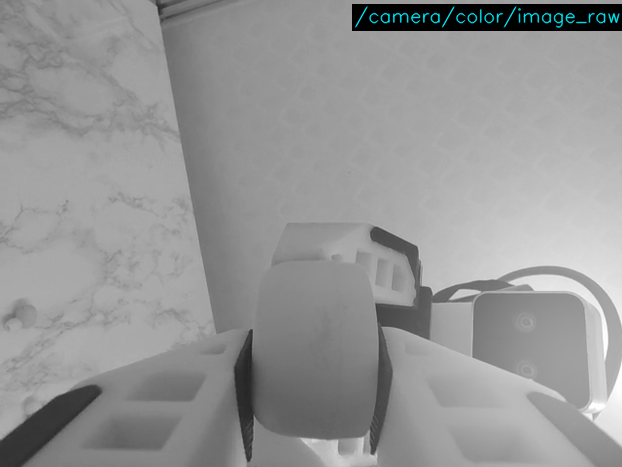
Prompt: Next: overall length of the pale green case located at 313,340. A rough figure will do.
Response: 0.04 meters

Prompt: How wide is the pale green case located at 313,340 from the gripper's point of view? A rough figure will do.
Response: 0.03 meters

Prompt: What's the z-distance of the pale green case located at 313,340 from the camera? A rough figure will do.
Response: 0.08 meters

